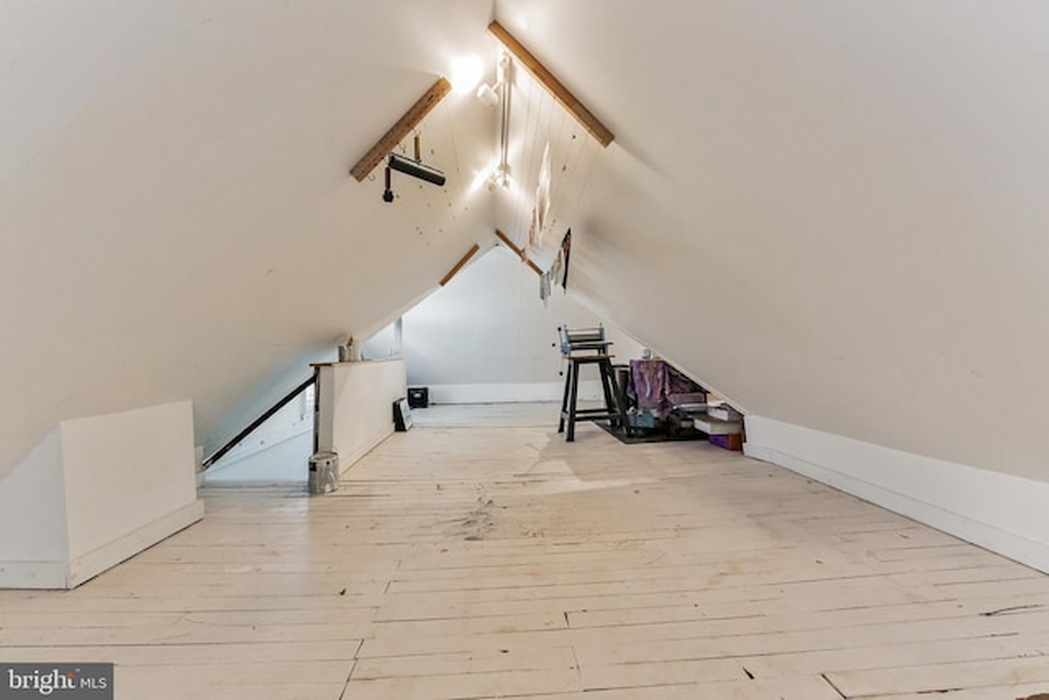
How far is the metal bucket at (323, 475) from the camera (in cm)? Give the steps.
Endpoints: (324, 451), (324, 494)
True size ≈ 28.2 cm
Size in pixels = 494 - 451 = 43 px
Focal length ≈ 400 px
Distance from the camera = focal length × true size / size in pixels = 400 × 28.2 / 43 = 262.3 cm
